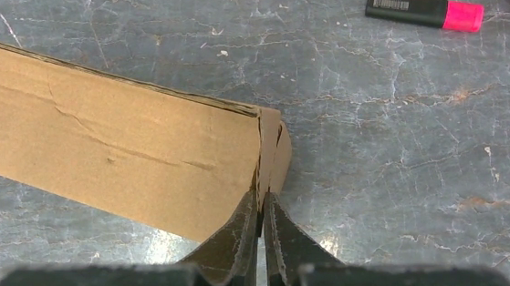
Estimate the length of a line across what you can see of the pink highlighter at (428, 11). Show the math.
Actual span ≈ 10.5 cm
Edge pixels: (367, 3), (482, 19)
Span in the image = sqrt((482 - 367)^2 + (19 - 3)^2) = 116 px
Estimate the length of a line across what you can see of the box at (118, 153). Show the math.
Actual span ≈ 6.1 cm
Edge pixels: (105, 209), (136, 82)
Span in the image = sqrt((136 - 105)^2 + (209 - 82)^2) = 131 px
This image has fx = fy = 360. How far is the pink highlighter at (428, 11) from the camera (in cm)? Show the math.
Distance from the camera = focal length * actual span / span in the image = 360 * 10.5 / 116 = 32.6 cm
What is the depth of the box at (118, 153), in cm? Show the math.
Distance from the camera = focal length * actual span / span in the image = 360 * 6.1 / 131 = 16.8 cm
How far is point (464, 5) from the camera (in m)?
0.327
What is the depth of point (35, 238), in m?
0.347
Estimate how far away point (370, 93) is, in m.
0.340
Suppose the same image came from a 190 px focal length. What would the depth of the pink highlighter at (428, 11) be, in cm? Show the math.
Distance from the camera = focal length * actual span / span in the image = 190 * 10.5 / 116 = 17.2 cm
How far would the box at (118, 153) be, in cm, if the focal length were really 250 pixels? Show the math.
Distance from the camera = focal length * actual span / span in the image = 250 * 6.1 / 131 = 11.6 cm
